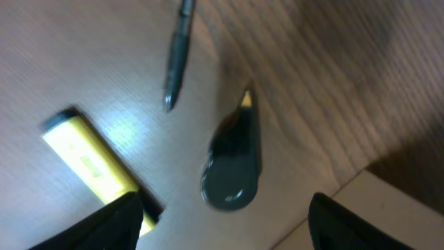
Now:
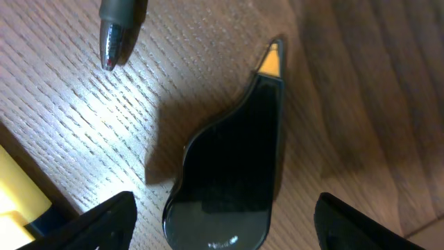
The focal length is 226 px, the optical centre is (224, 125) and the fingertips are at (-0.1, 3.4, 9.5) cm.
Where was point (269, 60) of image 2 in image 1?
[245, 99]
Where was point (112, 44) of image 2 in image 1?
[169, 101]
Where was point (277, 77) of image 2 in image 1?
[250, 107]
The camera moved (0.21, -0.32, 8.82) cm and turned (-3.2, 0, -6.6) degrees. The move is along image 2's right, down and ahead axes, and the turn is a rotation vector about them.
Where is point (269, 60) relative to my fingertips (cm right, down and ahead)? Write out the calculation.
Match in image 1: (245, 99)
Lens distortion: small
With the camera's turn undone = (245, 99) rotated by (3.2, 0, 6.6) degrees = (249, 89)
Parallax in y = 89 - 60 = 29 px
Pixels from centre = 89 - 125 = -36 px
Depth = (focal length · move down - pixels from centre · move ahead) / parallax = (226 · (-0.32) - (-36) · 8.82) / 29 = (-72.32 - (-317.52)) / 29 = 245.2 / 29 = 8.5 cm
Right of the camera = (x - centre x) · depth / focal length = (269 - 224) · 8.5 / 226 = 1.7 cm
Down from the camera = (y - centre y) · depth / focal length = (60 - 125) · 8.5 / 226 = -2.4 cm
From the fingertips = (right, down, depth) - fingertips = (1.7, -2.4, 8.5) - (-0.1, 3.4, 9.5) = (1.8, -5.8, -1.0) cm
Between the fingers? no
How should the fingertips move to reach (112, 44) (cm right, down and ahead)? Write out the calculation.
Match in image 1: (169, 101)
Lens distortion: small
With the camera's turn undone = (169, 101) rotated by (3.2, 0, 6.6) degrees = (172, 82)
Parallax in x = 172 - 112 = 60 px
Pixels from centre = 172 - 224 = -52 px
Depth = (focal length · move right - pixels from centre · move ahead) / parallax = (226 · 0.21 - (-52) · 8.82) / 60 = (47.46 - (-458.64)) / 60 = 506.1 / 60 = 8.4 cm
Right of the camera = (x - centre x) · depth / focal length = (112 - 224) · 8.4 / 226 = -4.2 cm
Down from the camera = (y - centre y) · depth / focal length = (44 - 125) · 8.4 / 226 = -3.0 cm
From the fingertips = (right, down, depth) - fingertips = (-4.2, -3.0, 8.4) - (-0.1, 3.4, 9.5) = (-4.1, -6.4, -1.1) cm
Between the fingers? no
